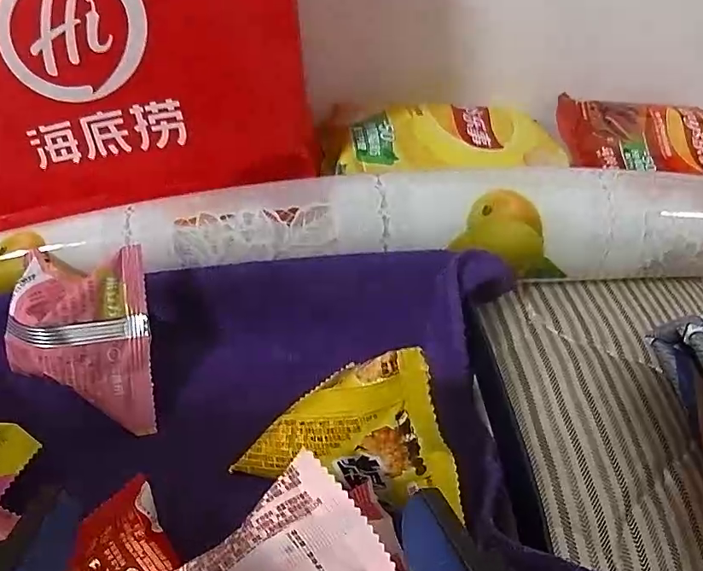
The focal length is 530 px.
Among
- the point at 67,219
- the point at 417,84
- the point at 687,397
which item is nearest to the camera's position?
the point at 687,397

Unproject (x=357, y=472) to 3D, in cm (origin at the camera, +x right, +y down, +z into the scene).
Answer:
(0.3, 5.9, 16.1)

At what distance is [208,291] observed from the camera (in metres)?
0.247

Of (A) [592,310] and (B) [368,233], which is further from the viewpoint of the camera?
(A) [592,310]

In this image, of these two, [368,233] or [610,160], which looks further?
[610,160]

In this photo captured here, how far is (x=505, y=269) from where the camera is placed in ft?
0.797

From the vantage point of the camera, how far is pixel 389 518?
15.0 centimetres

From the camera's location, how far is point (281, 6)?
0.230m

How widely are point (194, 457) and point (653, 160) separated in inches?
14.21

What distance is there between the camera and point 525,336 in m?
0.261

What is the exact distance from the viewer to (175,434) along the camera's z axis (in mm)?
208

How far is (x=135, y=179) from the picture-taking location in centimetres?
27.6

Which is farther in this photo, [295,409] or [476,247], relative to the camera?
[476,247]

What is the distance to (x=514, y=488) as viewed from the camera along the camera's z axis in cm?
16.3

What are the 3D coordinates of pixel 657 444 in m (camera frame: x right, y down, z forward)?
(0.146, 0.065, 0.206)

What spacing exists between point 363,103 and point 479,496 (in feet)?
0.956

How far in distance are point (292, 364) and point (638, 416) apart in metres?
0.169

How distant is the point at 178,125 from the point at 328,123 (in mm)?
121

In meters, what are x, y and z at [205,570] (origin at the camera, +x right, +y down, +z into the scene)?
(-0.037, 0.076, 0.121)

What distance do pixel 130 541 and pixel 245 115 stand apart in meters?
0.210

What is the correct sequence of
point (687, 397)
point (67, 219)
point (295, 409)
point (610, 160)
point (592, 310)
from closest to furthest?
point (295, 409) → point (687, 397) → point (67, 219) → point (592, 310) → point (610, 160)

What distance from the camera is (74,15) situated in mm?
210

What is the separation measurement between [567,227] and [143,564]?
9.48 inches
